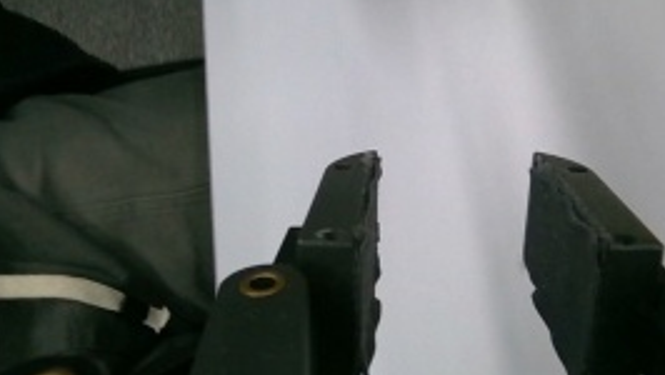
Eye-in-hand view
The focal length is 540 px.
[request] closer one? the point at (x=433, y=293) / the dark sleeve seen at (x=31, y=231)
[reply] The point at (x=433, y=293)
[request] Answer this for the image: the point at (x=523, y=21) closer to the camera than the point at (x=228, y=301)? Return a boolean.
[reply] False
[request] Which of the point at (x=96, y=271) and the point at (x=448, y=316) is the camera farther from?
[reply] The point at (x=96, y=271)
